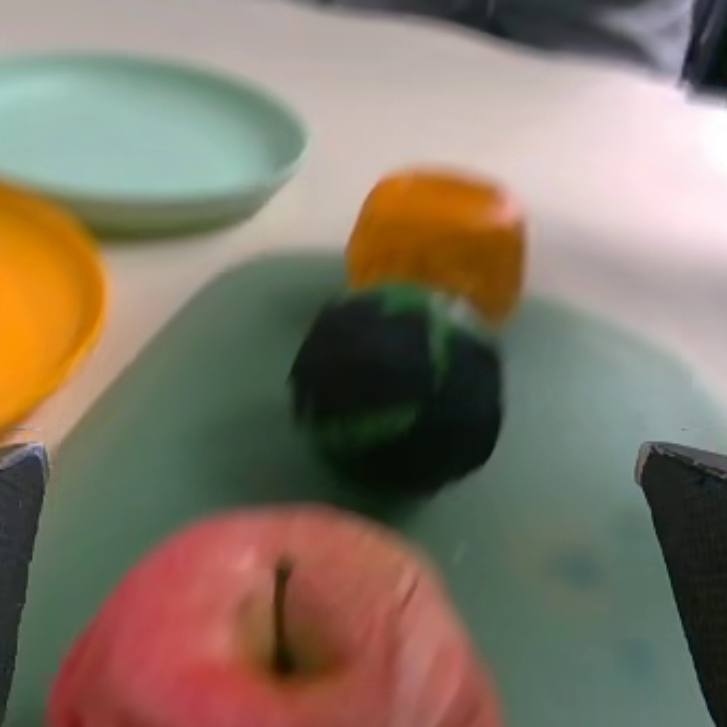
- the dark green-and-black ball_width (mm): 57
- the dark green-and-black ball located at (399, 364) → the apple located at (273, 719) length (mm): 124
